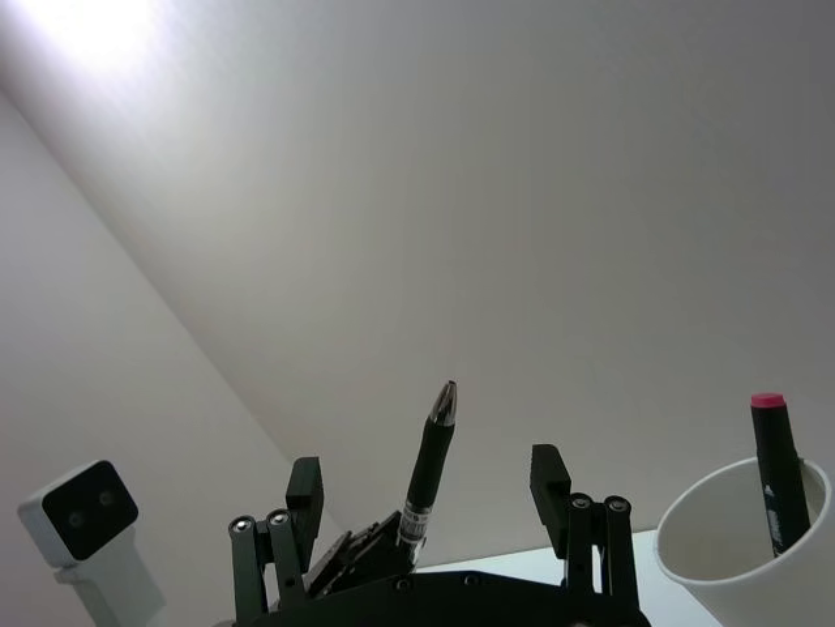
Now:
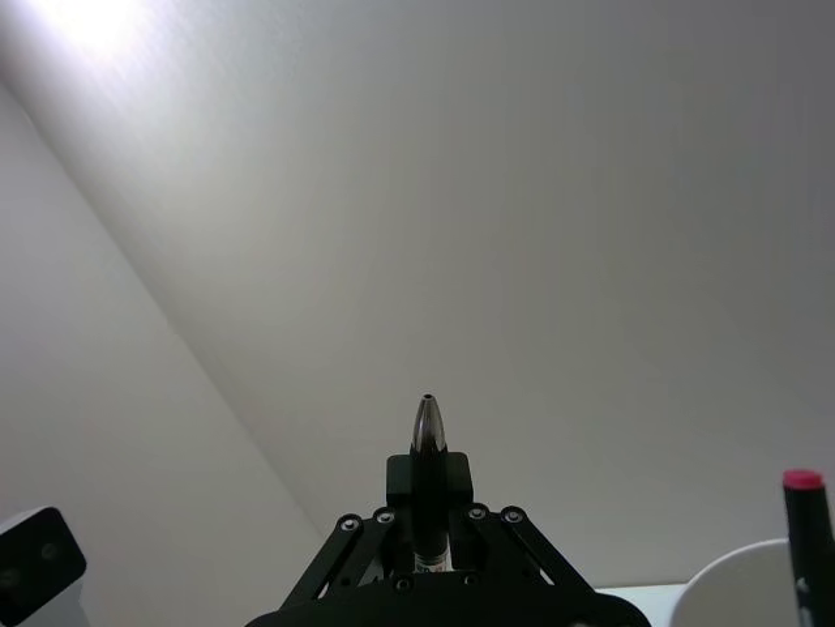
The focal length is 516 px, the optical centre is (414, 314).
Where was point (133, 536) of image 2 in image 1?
[151, 520]
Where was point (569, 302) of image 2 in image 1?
[560, 268]
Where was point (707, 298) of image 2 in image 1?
[684, 255]
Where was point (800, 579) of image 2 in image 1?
[766, 486]
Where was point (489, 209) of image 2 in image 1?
[483, 185]
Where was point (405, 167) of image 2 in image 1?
[401, 150]
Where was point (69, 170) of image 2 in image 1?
[68, 171]
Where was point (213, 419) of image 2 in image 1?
[221, 407]
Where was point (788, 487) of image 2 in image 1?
[755, 407]
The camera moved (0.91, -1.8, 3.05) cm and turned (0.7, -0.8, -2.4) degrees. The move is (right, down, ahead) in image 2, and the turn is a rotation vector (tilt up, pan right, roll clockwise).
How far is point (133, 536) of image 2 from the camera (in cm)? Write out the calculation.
In image 1: (151, 520)
Lens distortion: small
With the camera's turn undone = (151, 520) rotated by (-0.7, 0.8, 2.4) degrees = (150, 515)
Parallax in y = 515 - 536 = -21 px
Pixels from centre = 515 - 314 = 201 px
Depth = (focal length * move down - pixels from centre * move ahead) / parallax = (516 * (-1.8) - 201 * 3.05) / (-21) = (-928.8 - 613.05) / (-21) = -1541.85 / (-21) = 73.4 cm
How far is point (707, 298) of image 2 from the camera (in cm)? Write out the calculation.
In image 1: (684, 255)
Lens distortion: small
With the camera's turn undone = (684, 255) rotated by (-0.7, 0.8, 2.4) degrees = (695, 273)
Parallax in y = 273 - 298 = -25 px
Pixels from centre = 273 - 314 = -41 px
Depth = (focal length * move down - pixels from centre * move ahead) / parallax = (516 * (-1.8) - (-41) * 3.05) / (-25) = (-928.8 - (-125.05)) / (-25) = -803.75 / (-25) = 32.1 cm
